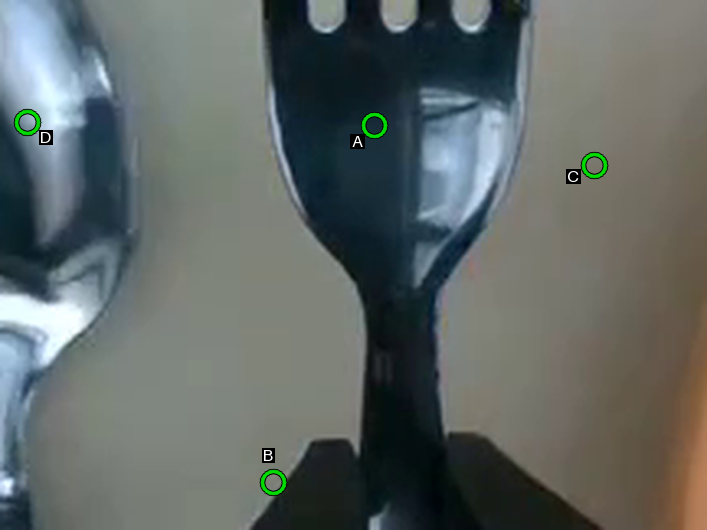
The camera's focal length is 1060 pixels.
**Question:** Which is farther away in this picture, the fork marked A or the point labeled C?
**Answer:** Of the fork marked A and the point labeled C, the camera is farther from the point labeled C.

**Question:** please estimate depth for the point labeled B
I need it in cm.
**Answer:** Looking through the camera, the point labeled B is about 13.4 cm away.

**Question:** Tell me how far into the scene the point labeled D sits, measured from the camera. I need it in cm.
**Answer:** The point labeled D is at a depth of 11.6 cm.

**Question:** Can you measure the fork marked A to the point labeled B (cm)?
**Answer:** distance from the fork marked A to the point labeled B is roughly 5.5 cm

